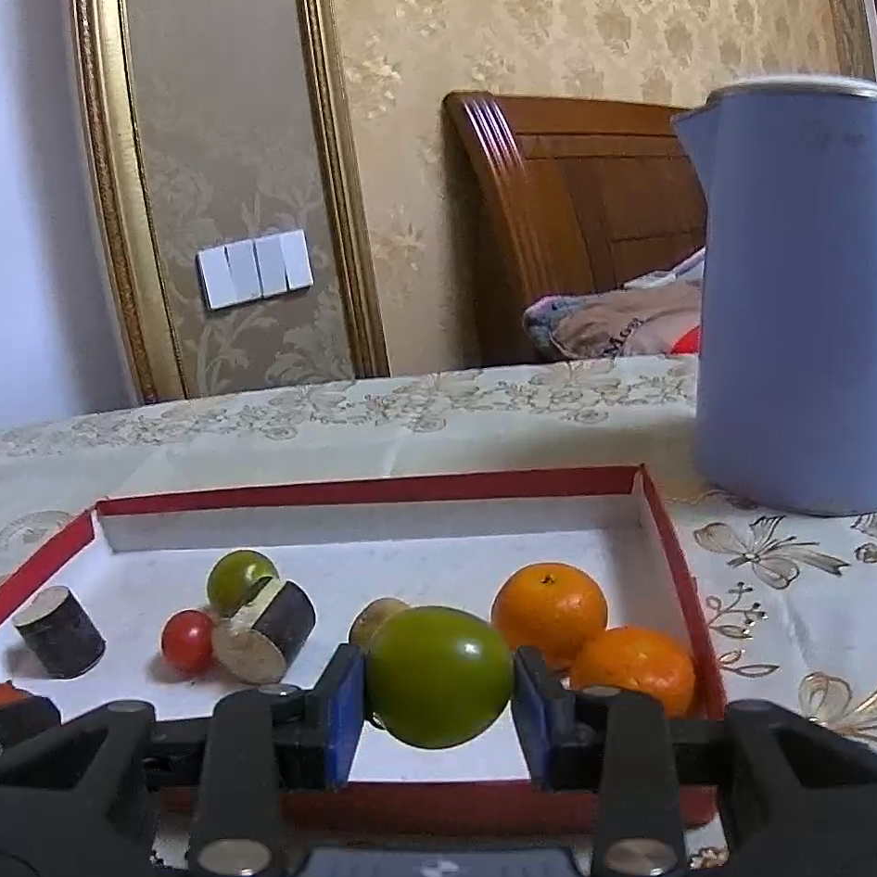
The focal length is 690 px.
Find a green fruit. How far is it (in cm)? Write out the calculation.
Pixel: (438, 671)
Opposite edges: (438, 606), (438, 747)
Size in the image = 747 - 606 = 141 px
True size: about 2.9 cm
Distance = focal length * true size / size in the image = 690 * 2.9 / 141 = 14.2 cm
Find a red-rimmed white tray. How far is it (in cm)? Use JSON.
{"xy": [444, 541], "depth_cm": 35.7}
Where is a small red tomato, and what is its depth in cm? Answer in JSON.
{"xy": [186, 646], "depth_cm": 27.8}
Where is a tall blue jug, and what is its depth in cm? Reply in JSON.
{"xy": [825, 362], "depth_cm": 31.3}
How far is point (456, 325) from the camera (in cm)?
127.8
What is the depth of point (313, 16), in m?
0.900
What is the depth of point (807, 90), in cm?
26.2
